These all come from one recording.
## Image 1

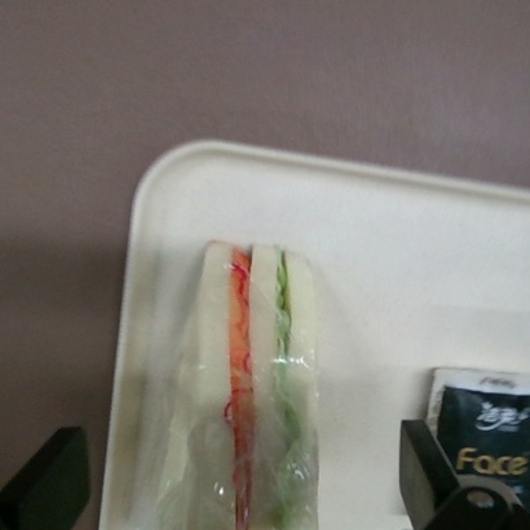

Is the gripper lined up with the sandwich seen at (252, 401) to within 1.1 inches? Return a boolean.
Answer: True
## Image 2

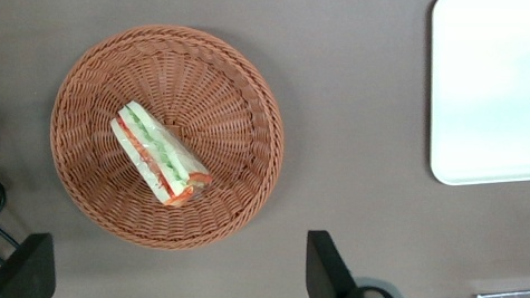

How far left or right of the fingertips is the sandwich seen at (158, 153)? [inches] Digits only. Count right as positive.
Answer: -3.1
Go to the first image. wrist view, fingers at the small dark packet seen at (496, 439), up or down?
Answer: down
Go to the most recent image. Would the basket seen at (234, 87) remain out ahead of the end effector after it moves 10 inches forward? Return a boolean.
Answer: True
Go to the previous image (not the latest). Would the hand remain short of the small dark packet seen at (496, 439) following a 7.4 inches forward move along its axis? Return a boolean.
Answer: False
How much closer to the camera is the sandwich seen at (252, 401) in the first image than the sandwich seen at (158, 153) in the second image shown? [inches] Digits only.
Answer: 11.8
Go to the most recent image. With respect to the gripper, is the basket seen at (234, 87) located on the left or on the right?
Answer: right
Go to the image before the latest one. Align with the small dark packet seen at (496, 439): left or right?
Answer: right
